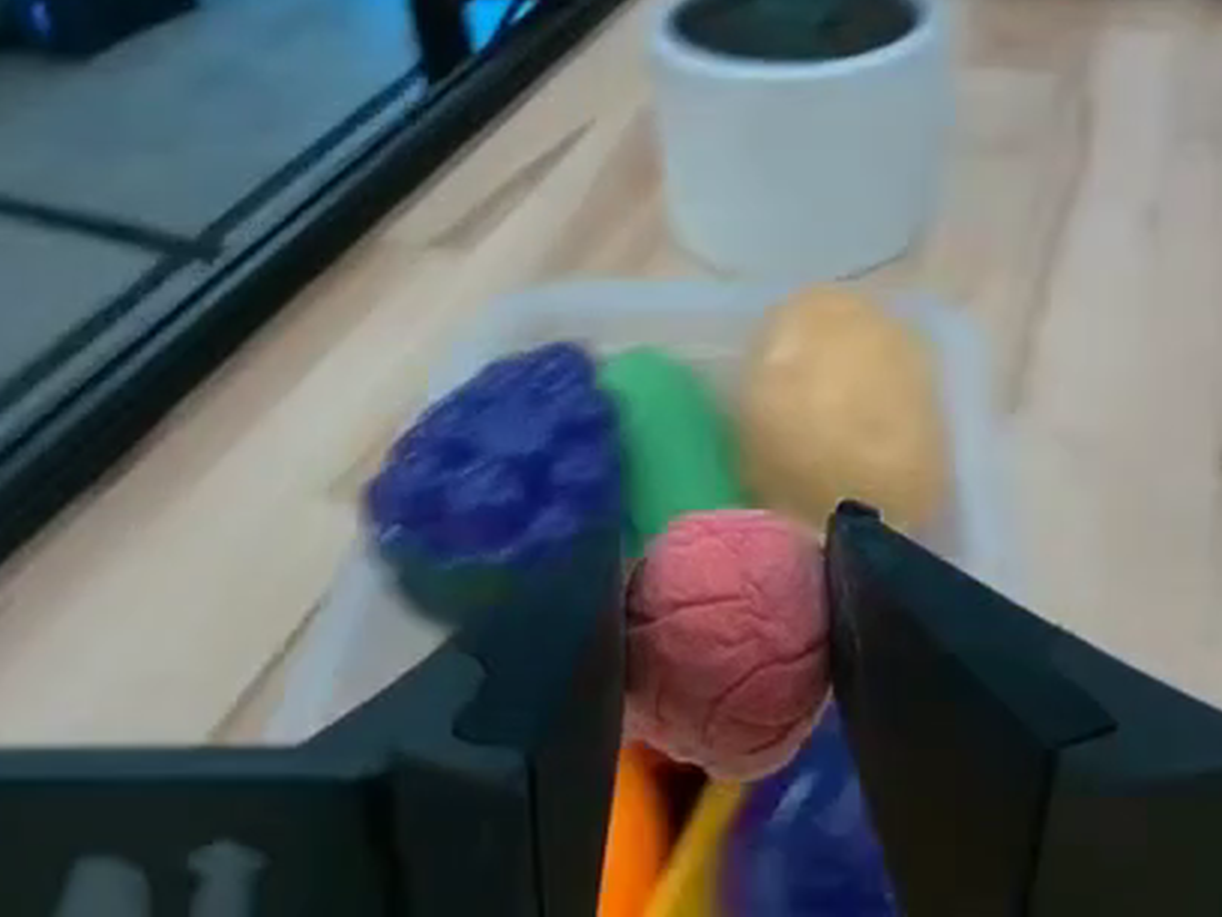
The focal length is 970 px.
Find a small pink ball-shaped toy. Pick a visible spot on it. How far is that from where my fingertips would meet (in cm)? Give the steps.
Where the fingertips would meet: pixel (720, 557), depth ~ 11.0 cm
Small pink ball-shaped toy: pixel (729, 582), depth ~ 10.2 cm
Ahead = object depth - fingertip depth = 10.2 - 11.0 = -0.8 cm
Right of the fingertips ~ 0.0 cm
Down from the fingertips ~ 0.1 cm
Total distance = sqrt(ahead**2 + right**2 + down**2) = sqrt((-0.8)**2 + 0.0**2 + 0.1**2) = 0.8 cm
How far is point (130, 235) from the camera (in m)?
2.034
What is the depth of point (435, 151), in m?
0.408
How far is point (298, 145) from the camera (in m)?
2.267
